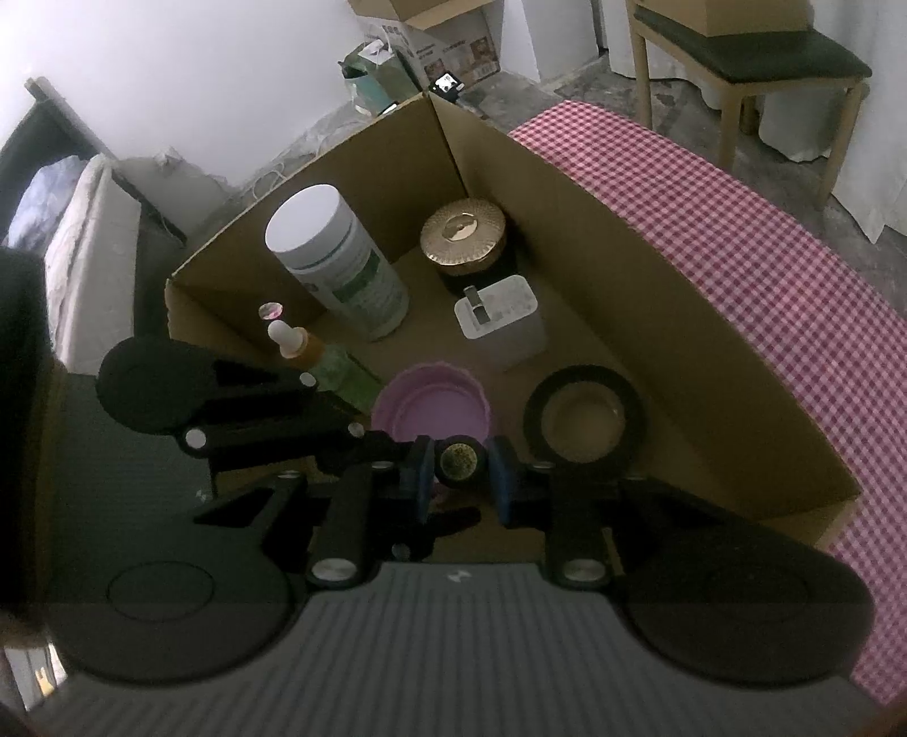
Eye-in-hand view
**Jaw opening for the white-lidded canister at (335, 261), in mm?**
Roughly 53 millimetres.

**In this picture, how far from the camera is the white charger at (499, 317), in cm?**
Roughly 23.2 centimetres.

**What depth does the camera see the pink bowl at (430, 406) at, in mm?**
Roughly 263 millimetres.

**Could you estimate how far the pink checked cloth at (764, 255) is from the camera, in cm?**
Roughly 24.8 centimetres.

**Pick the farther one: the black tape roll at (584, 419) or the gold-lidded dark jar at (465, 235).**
The gold-lidded dark jar.

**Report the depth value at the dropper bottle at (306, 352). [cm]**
Roughly 23.0 centimetres.

